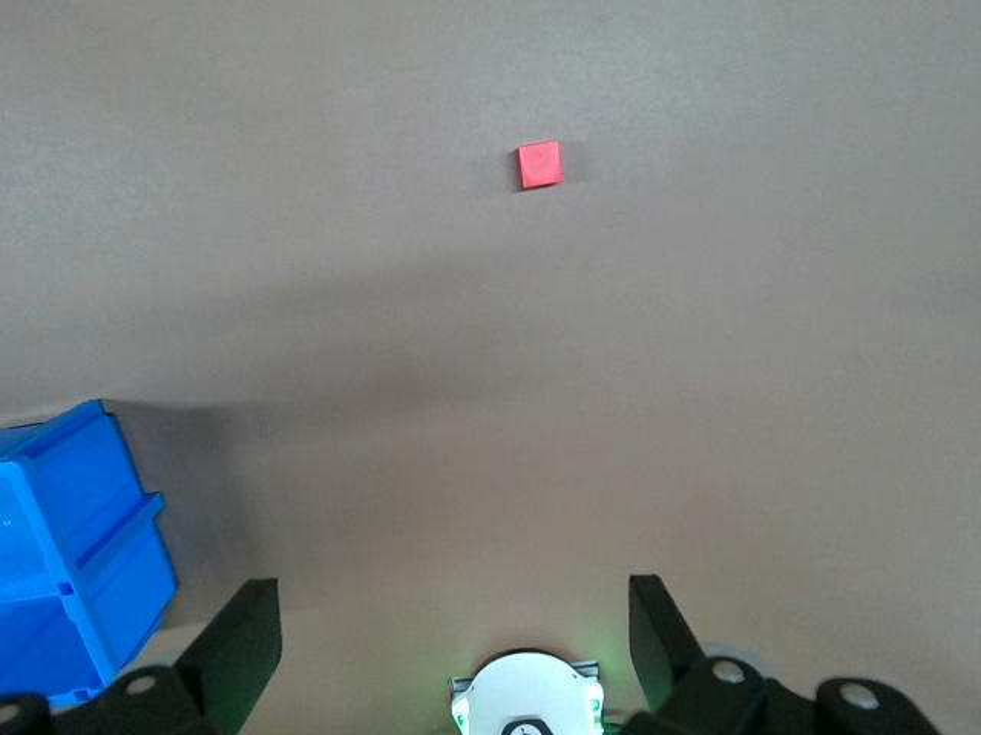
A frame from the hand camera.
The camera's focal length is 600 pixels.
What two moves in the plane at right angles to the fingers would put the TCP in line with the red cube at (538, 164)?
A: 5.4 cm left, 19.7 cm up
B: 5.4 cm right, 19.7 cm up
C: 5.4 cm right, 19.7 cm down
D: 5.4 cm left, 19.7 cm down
B
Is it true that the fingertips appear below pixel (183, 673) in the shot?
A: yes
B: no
B
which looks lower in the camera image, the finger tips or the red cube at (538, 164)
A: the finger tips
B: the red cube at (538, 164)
A
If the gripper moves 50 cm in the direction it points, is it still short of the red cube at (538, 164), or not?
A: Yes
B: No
B
